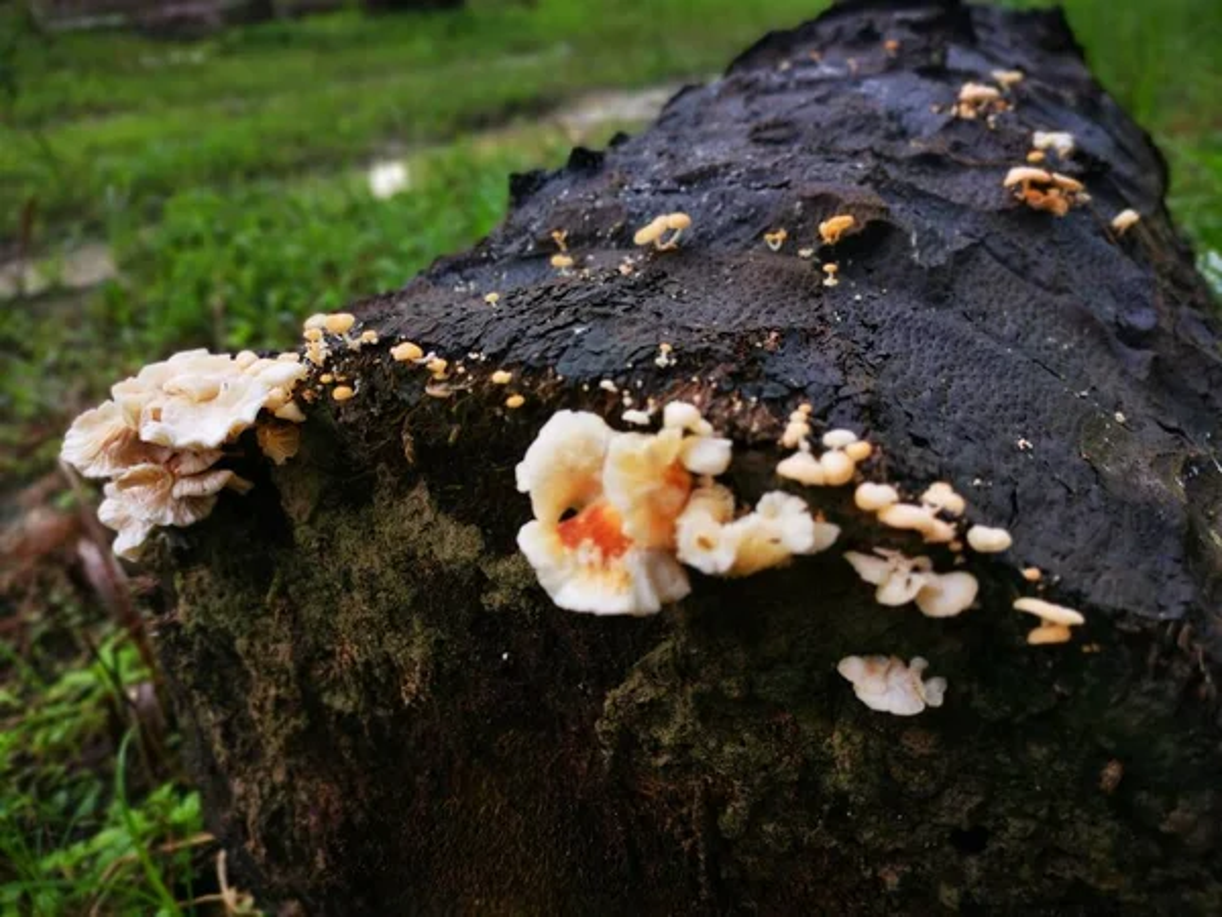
0.2 m: is the mushroom cap located at (601, 573) farther than that from the camera?
1) Yes
2) No
Answer: 1)
Need to know if the tiny fungal bud located at (1049, 612) is further from the camera than point (664, 649).
1) No
2) Yes
Answer: 1)
What's the z-distance of the white bracket fungus located at (644, 512) from the camera?
1) 0.611 m
2) 0.366 m
Answer: 2)
Of point (159, 384) and the small white mushroom located at (915, 581), which is a longer way from the camera?
1) the small white mushroom located at (915, 581)
2) point (159, 384)
Answer: 2)
Let me know the depth of point (742, 704).
1) 0.618 m
2) 0.922 m
3) 1.377 m
4) 0.414 m
Answer: 4)
Can you tell how far point (795, 587) is from the camera?
1) 0.387 m
2) 0.189 m
Answer: 1)
